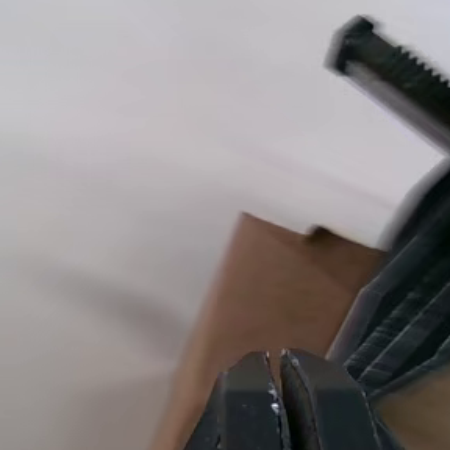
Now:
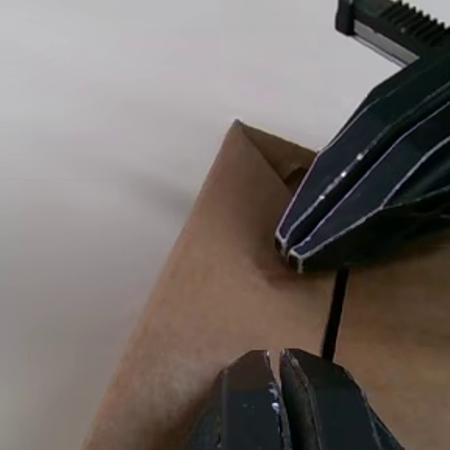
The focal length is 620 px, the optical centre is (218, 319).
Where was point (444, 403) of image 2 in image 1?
out of view
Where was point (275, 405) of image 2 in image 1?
on the gripper
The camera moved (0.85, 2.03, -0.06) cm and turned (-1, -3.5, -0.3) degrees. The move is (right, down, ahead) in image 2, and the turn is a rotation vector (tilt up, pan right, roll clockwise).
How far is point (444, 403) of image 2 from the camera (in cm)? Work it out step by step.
Match in image 1: out of view, so can't triangulate
Depth by eye ≈ 10.8 cm
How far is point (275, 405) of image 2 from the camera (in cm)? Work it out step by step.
Match in image 1: it moves with the camera, so can't triangulate
Depth by eye ≈ 7.3 cm
